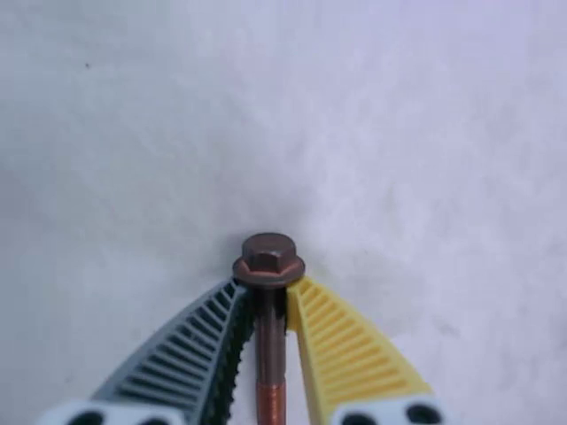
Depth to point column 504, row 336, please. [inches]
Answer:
6 in.
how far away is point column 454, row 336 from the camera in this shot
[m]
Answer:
0.14 m.
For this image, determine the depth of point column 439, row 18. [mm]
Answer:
125 mm.
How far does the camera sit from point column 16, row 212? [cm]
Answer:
14 cm.
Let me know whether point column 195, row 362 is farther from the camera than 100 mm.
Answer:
No.
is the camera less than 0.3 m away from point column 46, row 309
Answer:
Yes.
